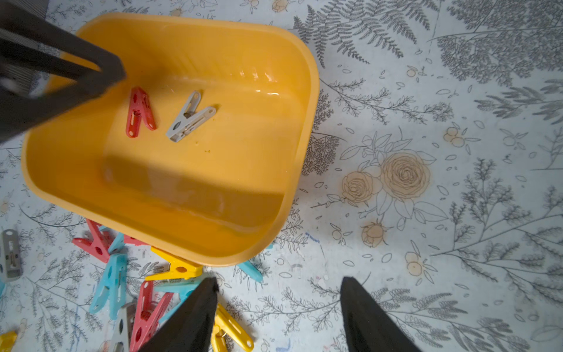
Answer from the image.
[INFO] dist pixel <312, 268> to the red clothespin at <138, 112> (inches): 9.8
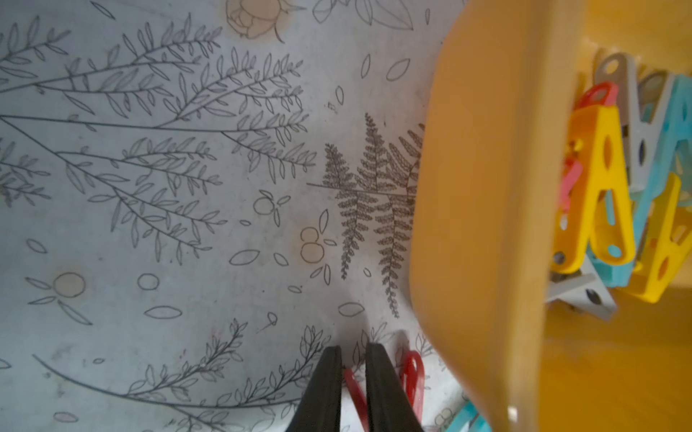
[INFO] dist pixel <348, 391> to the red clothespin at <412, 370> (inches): 1.1
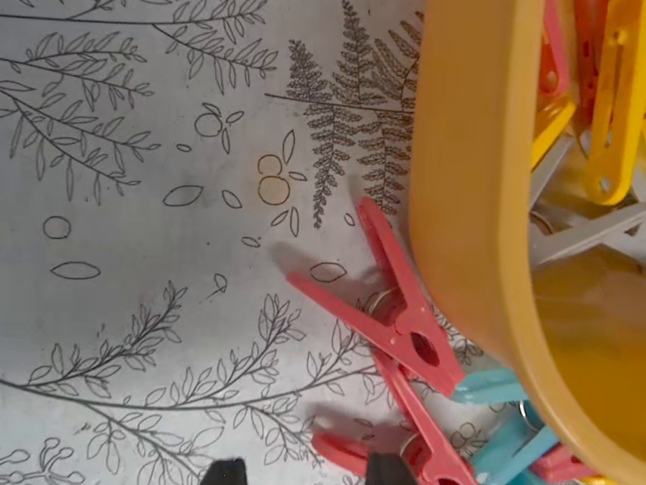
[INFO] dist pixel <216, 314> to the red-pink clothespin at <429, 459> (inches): 2.8
